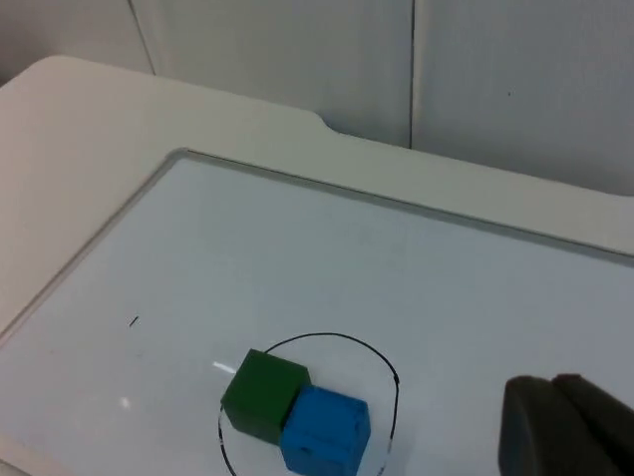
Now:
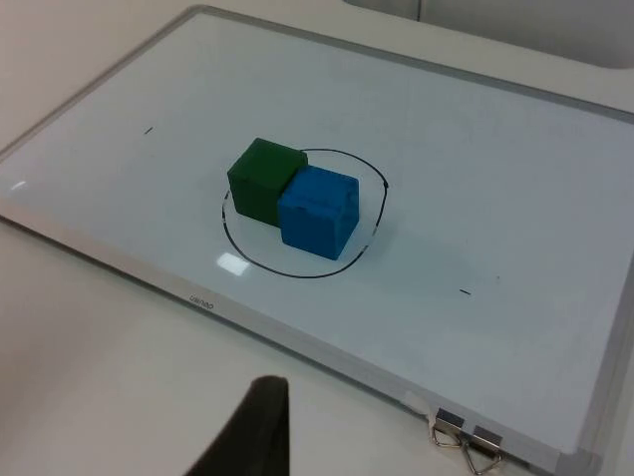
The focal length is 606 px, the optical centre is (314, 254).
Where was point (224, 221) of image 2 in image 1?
[221, 442]
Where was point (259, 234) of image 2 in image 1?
[261, 457]
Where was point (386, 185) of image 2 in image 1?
[396, 379]
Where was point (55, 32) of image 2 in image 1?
[30, 192]
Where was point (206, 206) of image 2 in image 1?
[201, 420]
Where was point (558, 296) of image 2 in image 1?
out of view
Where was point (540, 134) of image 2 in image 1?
[557, 299]
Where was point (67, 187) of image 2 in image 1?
[49, 403]
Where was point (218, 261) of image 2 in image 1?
out of view
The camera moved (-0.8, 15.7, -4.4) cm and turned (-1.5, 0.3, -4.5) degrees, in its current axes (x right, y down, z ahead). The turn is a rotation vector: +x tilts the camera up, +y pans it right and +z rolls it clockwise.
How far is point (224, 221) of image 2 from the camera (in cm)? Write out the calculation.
Match in image 1: (221, 442)
Lens distortion: small
Without the rotation = (221, 442) rotated by (1.5, -0.3, 4.5) degrees = (205, 417)
Parallax in y = 417 - 221 = 196 px
Pixels from centre = 417 - 254 = 163 px
Depth = (focal length * move down - pixels from centre * move ahead) / parallax = (606 * 15.7 - 163 * (-4.4)) / 196 = (9514.2 - (-717.2)) / 196 = 10231.4 / 196 = 52.2 cm
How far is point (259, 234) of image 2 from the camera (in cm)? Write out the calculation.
Match in image 1: (261, 457)
Lens distortion: small
Without the rotation = (261, 457) rotated by (1.5, -0.3, 4.5) degrees = (243, 435)
Parallax in y = 435 - 234 = 201 px
Pixels from centre = 435 - 254 = 181 px
Depth = (focal length * move down - pixels from centre * move ahead) / parallax = (606 * 15.7 - 181 * (-4.4)) / 201 = (9514.2 - (-796.4)) / 201 = 10310.6 / 201 = 51.3 cm
